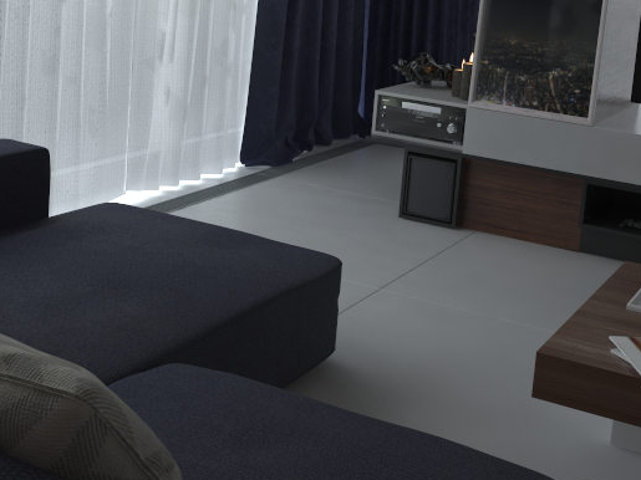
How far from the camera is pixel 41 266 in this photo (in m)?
2.64

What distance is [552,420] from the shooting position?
284 cm

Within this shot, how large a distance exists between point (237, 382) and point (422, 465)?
17.8 inches

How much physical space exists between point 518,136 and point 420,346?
1.30 meters

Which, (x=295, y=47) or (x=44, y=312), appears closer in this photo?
(x=44, y=312)

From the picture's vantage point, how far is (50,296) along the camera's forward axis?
2.44m

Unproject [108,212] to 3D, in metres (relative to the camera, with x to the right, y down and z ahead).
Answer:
(-0.61, -0.08, 3.23)

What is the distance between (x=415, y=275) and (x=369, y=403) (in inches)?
41.9

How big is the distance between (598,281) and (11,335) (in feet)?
7.70

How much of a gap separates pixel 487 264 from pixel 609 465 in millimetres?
1477

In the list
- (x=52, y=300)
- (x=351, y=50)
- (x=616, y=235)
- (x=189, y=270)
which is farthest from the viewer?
(x=351, y=50)

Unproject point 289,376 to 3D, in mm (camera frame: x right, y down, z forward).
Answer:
(-76, 333, 2821)

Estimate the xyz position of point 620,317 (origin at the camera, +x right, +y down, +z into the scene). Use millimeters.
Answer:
(692, 177, 2575)

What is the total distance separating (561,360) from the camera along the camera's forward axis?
2.31 meters

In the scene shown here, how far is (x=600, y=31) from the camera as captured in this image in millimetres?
4003

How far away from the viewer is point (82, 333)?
2281 millimetres

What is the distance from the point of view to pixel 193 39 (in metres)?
4.58

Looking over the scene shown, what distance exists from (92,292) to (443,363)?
1.08 meters

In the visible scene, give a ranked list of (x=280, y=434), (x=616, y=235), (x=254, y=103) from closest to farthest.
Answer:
(x=280, y=434)
(x=616, y=235)
(x=254, y=103)

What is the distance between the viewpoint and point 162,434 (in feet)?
6.29

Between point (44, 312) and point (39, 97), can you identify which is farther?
point (39, 97)

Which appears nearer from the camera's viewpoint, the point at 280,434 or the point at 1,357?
the point at 1,357

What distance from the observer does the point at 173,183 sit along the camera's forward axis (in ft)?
15.5
